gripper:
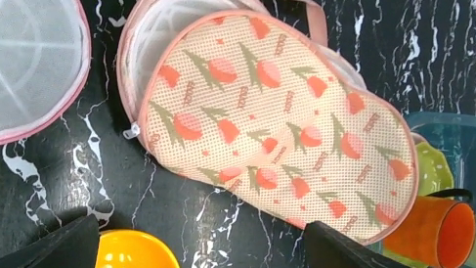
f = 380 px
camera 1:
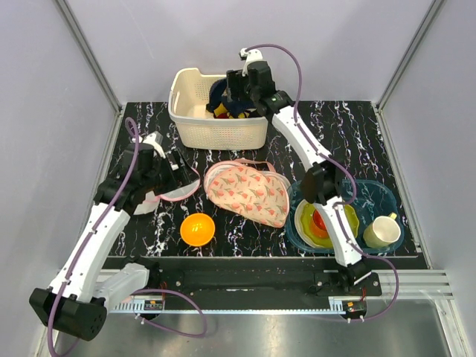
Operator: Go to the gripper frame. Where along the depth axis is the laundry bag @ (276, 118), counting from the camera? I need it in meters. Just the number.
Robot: 0.365
